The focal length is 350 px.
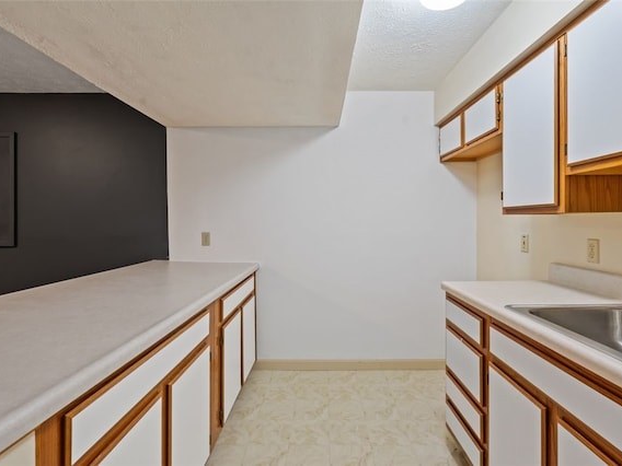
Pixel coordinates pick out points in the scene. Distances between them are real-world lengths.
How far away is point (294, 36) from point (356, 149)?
1448mm

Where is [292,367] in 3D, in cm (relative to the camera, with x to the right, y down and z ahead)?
(-14, 110, 285)

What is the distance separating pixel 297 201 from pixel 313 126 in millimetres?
625

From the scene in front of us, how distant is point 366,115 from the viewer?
112 inches

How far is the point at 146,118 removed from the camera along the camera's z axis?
3.00m

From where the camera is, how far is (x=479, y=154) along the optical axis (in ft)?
8.38

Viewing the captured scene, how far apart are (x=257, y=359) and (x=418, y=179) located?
1.99 metres

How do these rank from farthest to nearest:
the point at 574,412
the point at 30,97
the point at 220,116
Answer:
1. the point at 30,97
2. the point at 220,116
3. the point at 574,412

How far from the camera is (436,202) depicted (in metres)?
2.82

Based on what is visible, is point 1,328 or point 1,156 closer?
point 1,328

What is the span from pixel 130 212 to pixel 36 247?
2.83ft

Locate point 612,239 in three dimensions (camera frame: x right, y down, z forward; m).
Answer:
(1.30, 0.03, 1.46)

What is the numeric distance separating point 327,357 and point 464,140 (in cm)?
196

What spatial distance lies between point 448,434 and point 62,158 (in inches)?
140

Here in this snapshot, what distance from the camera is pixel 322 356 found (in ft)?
9.40

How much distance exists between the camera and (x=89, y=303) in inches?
53.6

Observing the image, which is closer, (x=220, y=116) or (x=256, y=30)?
(x=256, y=30)

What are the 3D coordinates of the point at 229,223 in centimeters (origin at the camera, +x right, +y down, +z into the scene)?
(-67, -8, 288)

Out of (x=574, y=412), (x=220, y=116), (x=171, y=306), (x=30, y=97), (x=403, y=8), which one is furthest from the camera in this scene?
(x=30, y=97)

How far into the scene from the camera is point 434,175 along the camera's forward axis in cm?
282

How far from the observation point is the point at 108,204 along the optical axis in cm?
302

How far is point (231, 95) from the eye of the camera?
84.4 inches

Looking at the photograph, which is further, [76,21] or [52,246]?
[52,246]
